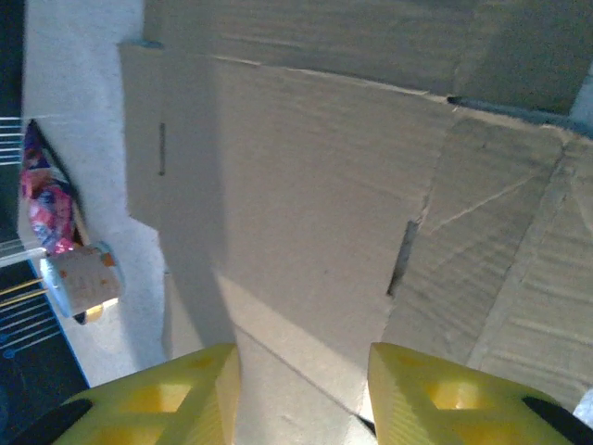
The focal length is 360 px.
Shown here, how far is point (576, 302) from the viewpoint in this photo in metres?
0.131

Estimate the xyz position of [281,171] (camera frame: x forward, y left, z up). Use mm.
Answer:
(213, 10, 32)

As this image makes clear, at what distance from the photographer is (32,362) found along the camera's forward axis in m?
0.755

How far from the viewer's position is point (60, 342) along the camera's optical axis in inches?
31.47

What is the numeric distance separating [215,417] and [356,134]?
13.9 cm

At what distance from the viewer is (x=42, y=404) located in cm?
73.3

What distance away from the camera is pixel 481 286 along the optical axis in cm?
15.3

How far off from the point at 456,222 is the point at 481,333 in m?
0.052

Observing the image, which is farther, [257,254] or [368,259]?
[257,254]

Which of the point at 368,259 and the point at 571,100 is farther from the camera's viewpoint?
the point at 368,259

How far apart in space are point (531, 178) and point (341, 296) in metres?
0.115

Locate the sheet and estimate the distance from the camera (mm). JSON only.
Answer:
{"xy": [306, 205], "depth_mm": 208}

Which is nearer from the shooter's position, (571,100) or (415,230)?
(571,100)

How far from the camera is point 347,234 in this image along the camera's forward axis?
0.194 meters

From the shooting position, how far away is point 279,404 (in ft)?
0.933

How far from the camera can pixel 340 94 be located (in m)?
0.174

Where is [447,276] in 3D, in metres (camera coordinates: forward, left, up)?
(0.163, -0.067, -0.023)

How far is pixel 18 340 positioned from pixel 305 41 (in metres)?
0.895
